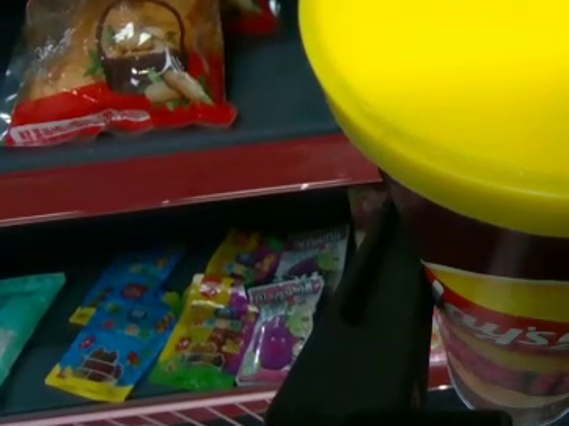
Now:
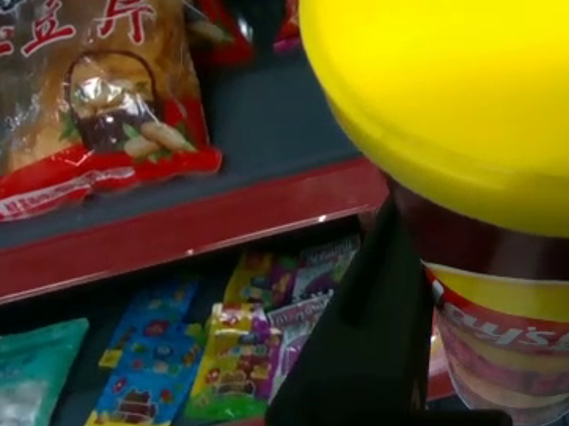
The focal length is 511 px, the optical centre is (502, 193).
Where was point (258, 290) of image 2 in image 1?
[241, 266]
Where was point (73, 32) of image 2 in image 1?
out of view
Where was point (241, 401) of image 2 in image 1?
[208, 373]
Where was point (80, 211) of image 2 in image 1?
[92, 146]
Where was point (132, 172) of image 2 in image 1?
[148, 116]
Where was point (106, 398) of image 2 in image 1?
[71, 353]
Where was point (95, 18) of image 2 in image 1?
out of view
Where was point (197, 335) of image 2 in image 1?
[173, 303]
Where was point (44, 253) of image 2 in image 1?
[50, 182]
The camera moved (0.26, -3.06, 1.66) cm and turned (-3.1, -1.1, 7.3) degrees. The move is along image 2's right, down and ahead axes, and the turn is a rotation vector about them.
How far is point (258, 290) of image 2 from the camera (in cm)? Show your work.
In image 1: (241, 266)
Lens distortion: small
With the camera's turn undone = (241, 266) rotated by (3.1, 1.1, -7.3) degrees = (265, 269)
Disparity in y = 269 - 290 = -21 px
Pixels from centre = 269 - 193 = 76 px
Depth = (focal length * move down - pixels from centre * move ahead) / disparity = (511 * (-3.06) - 76 * 1.66) / (-21) = (-1563.66 - 126.16) / (-21) = -1689.82 / (-21) = 80.5 cm
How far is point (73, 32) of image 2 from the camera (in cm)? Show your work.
In image 1: out of view, so can't triangulate
Depth by eye ~ 37.1 cm
